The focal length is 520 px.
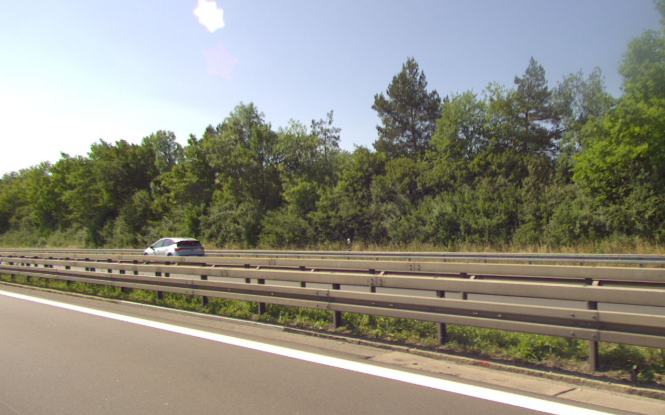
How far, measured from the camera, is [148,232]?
55740 millimetres

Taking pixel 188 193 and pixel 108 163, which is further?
pixel 108 163

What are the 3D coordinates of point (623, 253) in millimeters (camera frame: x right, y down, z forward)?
(12153, 1858, 20828)

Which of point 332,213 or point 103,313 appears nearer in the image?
point 103,313

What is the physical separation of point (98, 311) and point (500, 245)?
19.0 m

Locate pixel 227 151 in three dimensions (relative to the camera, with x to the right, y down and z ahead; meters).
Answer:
(-8.49, -4.46, 44.28)

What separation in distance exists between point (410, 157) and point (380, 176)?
430 cm

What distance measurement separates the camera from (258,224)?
42.1m

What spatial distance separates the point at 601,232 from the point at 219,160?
98.6 feet

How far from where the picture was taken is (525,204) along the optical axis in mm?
26069

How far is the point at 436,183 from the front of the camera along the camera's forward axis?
97.9 ft

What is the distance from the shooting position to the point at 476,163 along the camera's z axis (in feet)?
94.8

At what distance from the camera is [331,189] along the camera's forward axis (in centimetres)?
3739

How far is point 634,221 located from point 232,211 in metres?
32.9

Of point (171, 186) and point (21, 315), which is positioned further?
point (171, 186)

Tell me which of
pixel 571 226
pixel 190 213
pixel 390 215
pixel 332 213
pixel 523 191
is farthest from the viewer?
pixel 190 213

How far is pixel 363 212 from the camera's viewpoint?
3361cm

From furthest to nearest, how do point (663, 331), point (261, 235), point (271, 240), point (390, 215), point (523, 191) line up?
point (261, 235)
point (271, 240)
point (390, 215)
point (523, 191)
point (663, 331)

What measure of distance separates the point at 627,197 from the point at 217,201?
101 ft

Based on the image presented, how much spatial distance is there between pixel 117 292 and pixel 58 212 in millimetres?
71109

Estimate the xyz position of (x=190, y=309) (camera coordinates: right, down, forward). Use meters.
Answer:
(-2.94, 2.09, 11.20)

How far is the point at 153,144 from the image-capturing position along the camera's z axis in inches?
2260

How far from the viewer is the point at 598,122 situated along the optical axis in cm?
2349
